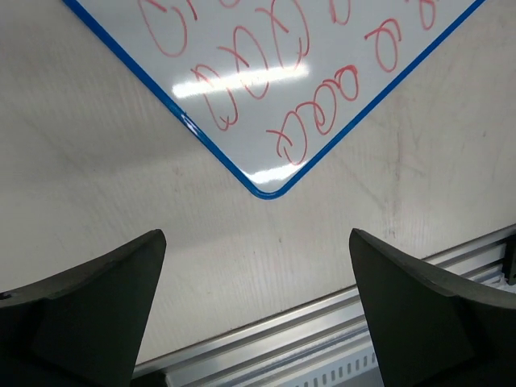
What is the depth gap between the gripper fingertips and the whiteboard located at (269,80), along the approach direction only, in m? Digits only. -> 0.126
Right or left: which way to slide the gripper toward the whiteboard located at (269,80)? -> right
